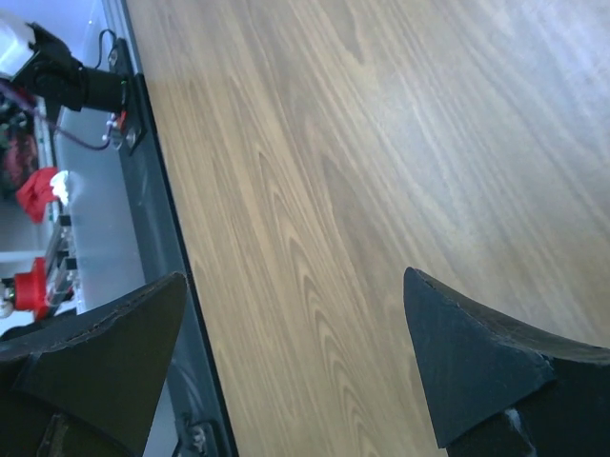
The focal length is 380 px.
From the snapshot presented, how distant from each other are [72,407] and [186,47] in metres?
0.472

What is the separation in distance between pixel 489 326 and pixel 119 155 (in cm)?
68.1

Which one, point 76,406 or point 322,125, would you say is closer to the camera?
point 76,406

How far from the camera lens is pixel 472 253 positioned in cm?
21.1

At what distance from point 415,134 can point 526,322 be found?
0.124 metres

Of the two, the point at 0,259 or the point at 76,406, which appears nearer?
the point at 76,406

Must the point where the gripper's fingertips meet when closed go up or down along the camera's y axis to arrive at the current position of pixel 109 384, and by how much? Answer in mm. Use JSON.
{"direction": "down", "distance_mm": 18}

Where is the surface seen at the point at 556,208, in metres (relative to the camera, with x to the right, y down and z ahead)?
(0.120, -0.011, 0.180)

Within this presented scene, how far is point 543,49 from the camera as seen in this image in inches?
7.15

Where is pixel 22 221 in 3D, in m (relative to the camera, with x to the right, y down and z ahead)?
(-1.779, -0.063, 2.328)

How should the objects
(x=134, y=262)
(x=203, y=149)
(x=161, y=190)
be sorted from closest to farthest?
(x=203, y=149) < (x=161, y=190) < (x=134, y=262)

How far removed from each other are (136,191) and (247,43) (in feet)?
1.077

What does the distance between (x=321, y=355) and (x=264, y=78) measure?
0.819 ft

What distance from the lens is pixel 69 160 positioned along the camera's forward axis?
3.046 ft

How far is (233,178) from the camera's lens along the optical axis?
0.388m

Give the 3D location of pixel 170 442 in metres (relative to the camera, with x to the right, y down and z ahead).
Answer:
(-0.191, 0.295, 0.521)

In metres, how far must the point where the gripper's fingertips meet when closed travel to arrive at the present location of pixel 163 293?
0.049

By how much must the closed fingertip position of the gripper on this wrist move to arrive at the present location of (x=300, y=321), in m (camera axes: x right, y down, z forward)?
(0.000, 0.057, 0.169)

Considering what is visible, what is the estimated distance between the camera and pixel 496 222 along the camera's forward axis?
201mm

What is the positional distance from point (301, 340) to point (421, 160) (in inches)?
6.99

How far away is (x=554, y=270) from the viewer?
181 mm

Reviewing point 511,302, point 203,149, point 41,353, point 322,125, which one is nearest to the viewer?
point 41,353

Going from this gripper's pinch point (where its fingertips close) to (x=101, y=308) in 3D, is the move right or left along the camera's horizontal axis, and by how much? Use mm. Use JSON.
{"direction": "left", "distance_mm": 51}

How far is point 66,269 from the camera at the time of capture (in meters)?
0.913

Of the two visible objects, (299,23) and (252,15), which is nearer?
(299,23)

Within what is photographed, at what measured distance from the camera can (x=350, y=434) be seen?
0.281 meters

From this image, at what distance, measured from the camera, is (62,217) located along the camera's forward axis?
0.931 m
